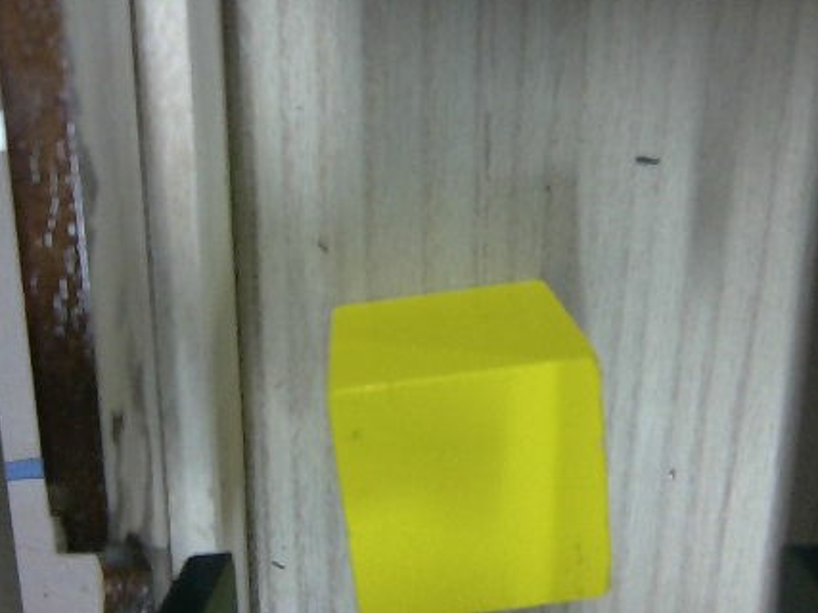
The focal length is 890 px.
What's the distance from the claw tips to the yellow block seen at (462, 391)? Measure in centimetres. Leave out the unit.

3.3

